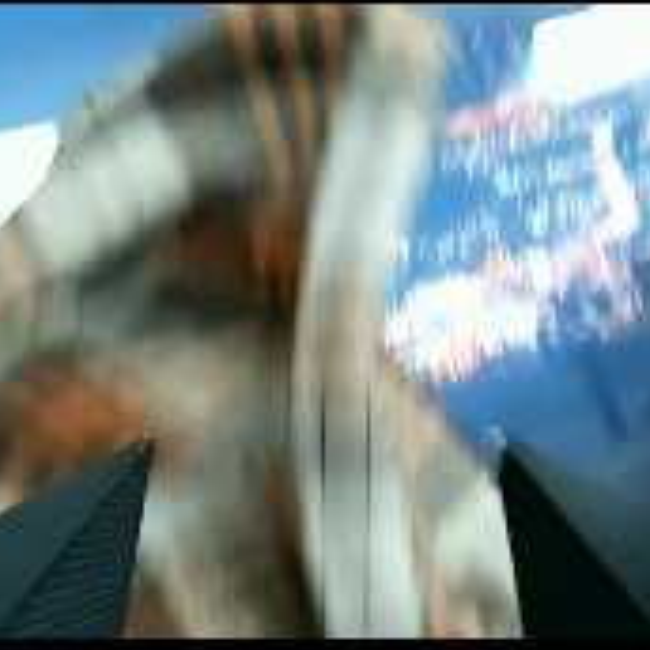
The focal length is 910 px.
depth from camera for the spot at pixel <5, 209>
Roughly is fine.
0.39m.
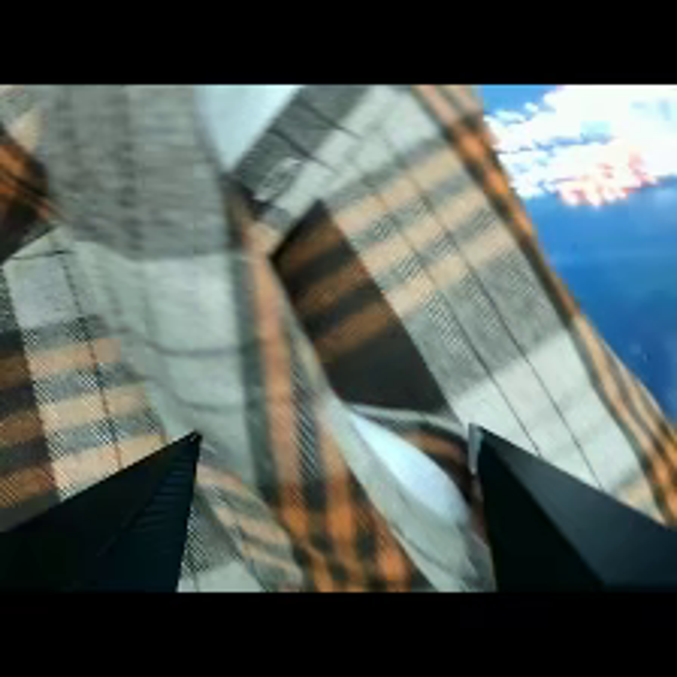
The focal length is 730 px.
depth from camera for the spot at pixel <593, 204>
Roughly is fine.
0.28m.
